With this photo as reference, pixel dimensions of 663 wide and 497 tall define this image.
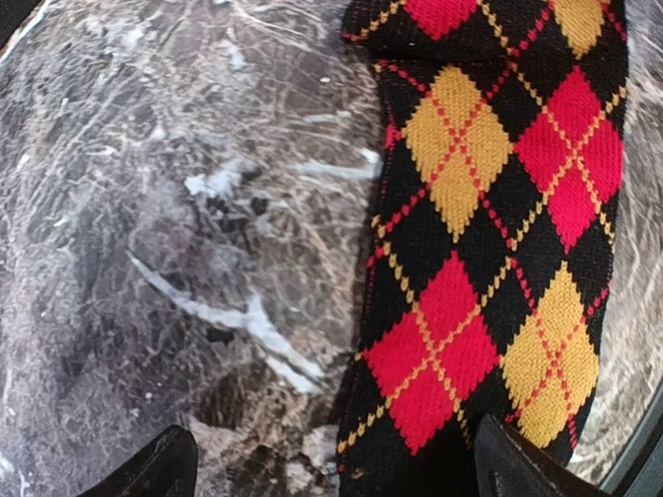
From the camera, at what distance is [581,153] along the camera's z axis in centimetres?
9.2

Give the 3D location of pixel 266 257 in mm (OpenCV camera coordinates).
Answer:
(-19, 2, 105)

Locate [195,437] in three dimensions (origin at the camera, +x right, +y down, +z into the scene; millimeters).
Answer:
(-42, 59, 100)

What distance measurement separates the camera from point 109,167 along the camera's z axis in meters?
0.112

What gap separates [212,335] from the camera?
104mm

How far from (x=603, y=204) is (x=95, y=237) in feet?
0.538

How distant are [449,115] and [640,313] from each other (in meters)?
0.096

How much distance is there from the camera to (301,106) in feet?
0.362

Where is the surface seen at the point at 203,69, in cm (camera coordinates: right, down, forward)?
(-4.5, -6.3, 11.4)

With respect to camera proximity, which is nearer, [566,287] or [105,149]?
[566,287]

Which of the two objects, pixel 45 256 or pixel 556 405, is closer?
pixel 556 405

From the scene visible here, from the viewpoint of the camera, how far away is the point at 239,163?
109 millimetres

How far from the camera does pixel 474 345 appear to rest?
3.59 inches

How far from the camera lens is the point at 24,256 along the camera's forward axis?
0.110m

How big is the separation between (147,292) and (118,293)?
0.038 ft

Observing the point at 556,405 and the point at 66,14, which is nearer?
the point at 556,405

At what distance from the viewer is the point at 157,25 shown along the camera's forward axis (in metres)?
0.118

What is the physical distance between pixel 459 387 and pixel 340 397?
0.110 ft

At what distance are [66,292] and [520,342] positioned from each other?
0.480ft

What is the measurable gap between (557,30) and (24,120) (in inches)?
8.24

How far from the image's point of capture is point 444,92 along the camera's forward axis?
0.101 meters
